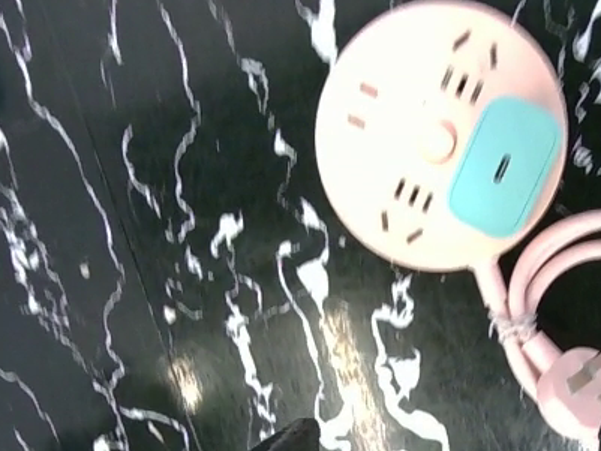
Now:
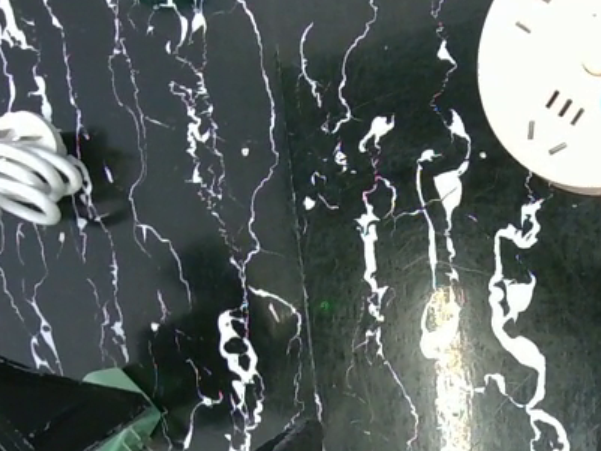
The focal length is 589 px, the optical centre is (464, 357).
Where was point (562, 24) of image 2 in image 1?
[394, 115]
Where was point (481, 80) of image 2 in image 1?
[322, 174]
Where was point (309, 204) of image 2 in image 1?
[169, 316]
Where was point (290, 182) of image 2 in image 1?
[142, 295]
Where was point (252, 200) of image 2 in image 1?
[104, 319]
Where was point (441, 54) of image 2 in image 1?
[277, 148]
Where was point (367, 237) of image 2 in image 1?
[240, 340]
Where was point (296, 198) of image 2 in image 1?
[153, 311]
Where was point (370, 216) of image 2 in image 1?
[238, 318]
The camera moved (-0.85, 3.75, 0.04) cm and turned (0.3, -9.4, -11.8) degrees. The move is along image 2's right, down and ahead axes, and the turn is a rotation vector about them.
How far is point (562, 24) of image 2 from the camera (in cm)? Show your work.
In image 1: (394, 115)
Lens distortion: small
With the camera's turn undone = (394, 115) rotated by (-0.3, 9.4, 11.8) degrees = (541, 119)
Disparity in y = 119 - 24 = 95 px
Pixels from centre = 119 - 357 = -238 px
Depth = (focal length * move down - pixels from centre * move ahead) / disparity = (589 * 3.75 - (-238) * 0.04) / 95 = (2208.75 - (-9.52)) / 95 = 2218.27 / 95 = 23.4 cm
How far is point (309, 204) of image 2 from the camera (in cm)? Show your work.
In image 1: (169, 316)
Lens distortion: small
With the camera's turn undone = (169, 316) rotated by (-0.3, 9.4, 11.8) degrees = (294, 275)
Disparity in y = 275 - 204 = 71 px
Pixels from centre = 275 - 357 = -82 px
Depth = (focal length * move down - pixels from centre * move ahead) / disparity = (589 * 3.75 - (-82) * 0.04) / 71 = (2208.75 - (-3.28)) / 71 = 2212.03 / 71 = 31.2 cm
